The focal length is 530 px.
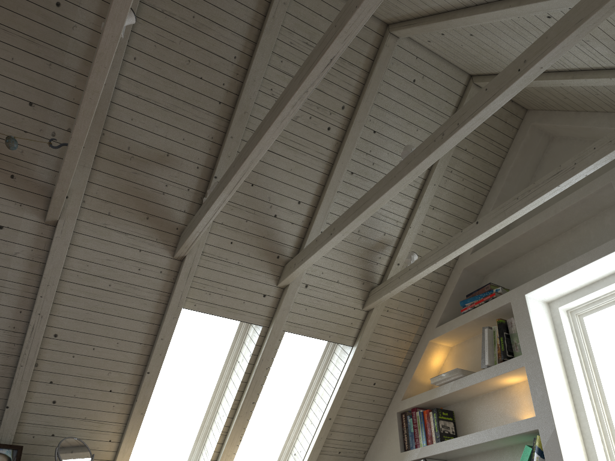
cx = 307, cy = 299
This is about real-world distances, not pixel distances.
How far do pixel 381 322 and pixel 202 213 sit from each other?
144cm

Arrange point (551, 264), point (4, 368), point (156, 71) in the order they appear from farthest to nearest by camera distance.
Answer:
point (551, 264) > point (4, 368) > point (156, 71)

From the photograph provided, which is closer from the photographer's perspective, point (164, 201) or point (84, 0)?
point (84, 0)

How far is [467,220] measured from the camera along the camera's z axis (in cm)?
332

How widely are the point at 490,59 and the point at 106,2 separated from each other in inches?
70.3

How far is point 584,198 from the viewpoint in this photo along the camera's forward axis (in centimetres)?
273

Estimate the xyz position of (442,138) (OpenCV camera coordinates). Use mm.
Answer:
(512, -608, 2004)

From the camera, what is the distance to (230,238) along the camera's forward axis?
9.07ft

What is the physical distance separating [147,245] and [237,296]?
0.56m

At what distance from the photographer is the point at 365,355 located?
11.2 ft

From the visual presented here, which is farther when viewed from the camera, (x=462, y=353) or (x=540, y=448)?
(x=462, y=353)

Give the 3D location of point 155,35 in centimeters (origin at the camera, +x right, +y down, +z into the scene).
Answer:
(-66, -115, 229)

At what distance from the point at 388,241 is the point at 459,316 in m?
0.76

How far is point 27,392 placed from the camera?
8.70ft

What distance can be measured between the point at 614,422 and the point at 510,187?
4.80ft

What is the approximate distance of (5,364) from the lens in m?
2.56

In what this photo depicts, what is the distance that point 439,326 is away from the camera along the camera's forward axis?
11.2ft

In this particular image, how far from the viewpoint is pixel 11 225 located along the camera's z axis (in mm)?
2351

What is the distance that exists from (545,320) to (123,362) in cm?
229

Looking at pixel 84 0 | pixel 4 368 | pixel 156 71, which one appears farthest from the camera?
pixel 4 368

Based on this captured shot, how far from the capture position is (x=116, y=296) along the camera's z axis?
265cm

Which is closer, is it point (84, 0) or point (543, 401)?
point (84, 0)

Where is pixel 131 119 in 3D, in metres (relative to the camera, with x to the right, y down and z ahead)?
(-0.79, -0.81, 2.38)
